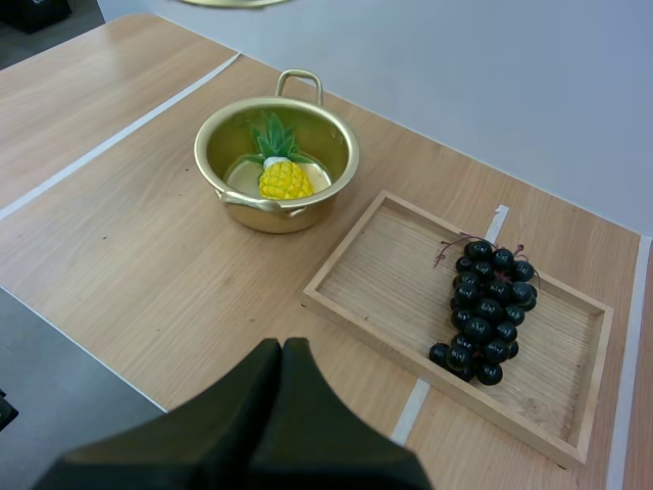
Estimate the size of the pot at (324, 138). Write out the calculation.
Actual span: about 15.8 cm
Opposite edges: (243, 100), (320, 218)
Span in pixels = sqrt((320 - 243)^2 + (218 - 100)^2) = 141 px
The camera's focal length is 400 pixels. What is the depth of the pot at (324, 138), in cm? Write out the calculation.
Depth = focal length * actual span / span in pixels = 400 * 15.8 / 141 = 44.8 cm
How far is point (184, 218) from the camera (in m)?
0.424
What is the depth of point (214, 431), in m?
0.062
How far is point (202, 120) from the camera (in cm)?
51.6
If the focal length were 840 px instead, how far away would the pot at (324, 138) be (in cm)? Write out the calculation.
Depth = focal length * actual span / span in pixels = 840 * 15.8 / 141 = 94.1 cm
